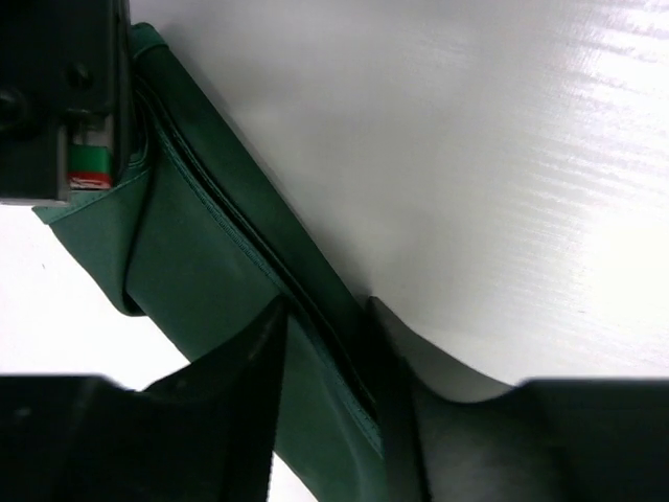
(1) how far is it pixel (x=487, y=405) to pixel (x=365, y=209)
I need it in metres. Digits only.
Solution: 0.094
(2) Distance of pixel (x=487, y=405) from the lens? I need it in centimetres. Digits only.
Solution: 4.3
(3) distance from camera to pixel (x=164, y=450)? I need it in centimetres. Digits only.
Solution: 4.9
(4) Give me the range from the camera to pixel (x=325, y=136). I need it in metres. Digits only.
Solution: 0.124
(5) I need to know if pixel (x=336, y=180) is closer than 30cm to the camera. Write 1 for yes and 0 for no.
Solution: 1
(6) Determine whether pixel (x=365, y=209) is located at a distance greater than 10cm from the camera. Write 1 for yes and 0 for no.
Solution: 1
